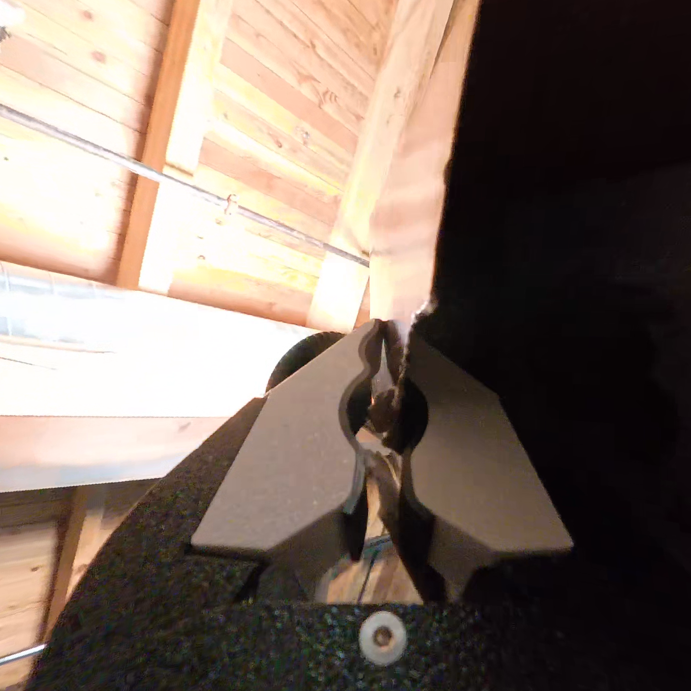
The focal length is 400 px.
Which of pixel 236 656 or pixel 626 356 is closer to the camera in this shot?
pixel 236 656

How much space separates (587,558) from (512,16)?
10.7 centimetres

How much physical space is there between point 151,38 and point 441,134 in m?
2.63

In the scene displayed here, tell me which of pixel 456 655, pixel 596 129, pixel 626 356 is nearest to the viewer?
pixel 456 655

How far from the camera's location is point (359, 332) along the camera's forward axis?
0.12 meters

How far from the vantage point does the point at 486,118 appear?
12.1 centimetres

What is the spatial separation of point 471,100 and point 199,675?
13.6 cm

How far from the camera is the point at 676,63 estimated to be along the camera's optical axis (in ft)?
0.31

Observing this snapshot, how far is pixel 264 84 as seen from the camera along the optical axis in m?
2.45

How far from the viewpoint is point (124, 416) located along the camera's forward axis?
6.338ft

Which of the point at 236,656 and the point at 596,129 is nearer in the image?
the point at 236,656

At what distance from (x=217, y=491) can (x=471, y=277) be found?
165mm

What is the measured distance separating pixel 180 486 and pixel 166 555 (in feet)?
0.05

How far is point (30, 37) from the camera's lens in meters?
1.86

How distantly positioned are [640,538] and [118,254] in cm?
257.7

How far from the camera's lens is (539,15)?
85 millimetres

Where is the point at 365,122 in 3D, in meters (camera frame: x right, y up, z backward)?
(0.177, 1.573, -2.917)

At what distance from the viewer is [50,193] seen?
6.699ft

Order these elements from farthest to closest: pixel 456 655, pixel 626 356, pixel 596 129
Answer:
pixel 626 356 → pixel 596 129 → pixel 456 655

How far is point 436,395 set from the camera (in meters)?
0.10

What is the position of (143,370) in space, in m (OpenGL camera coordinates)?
(-0.902, -0.128, -1.924)

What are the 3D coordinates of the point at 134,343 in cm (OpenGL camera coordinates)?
(-82.7, -0.4, -170.0)
